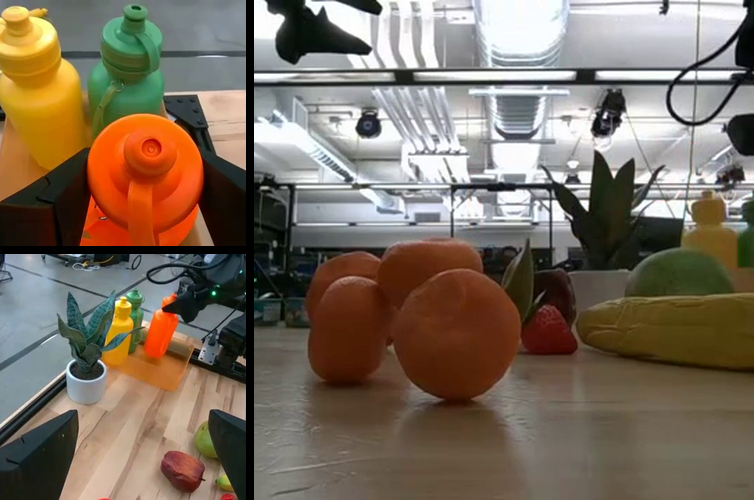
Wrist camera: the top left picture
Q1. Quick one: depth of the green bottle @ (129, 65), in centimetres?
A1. Maybe 16.5cm.

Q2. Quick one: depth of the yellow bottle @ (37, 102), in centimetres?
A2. Maybe 18.0cm.

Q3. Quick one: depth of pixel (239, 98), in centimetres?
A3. Maybe 38.5cm.

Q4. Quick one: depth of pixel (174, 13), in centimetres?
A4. Maybe 205.4cm.

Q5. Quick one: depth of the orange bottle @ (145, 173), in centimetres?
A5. Maybe 7.2cm.

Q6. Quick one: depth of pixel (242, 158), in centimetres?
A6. Maybe 31.4cm.

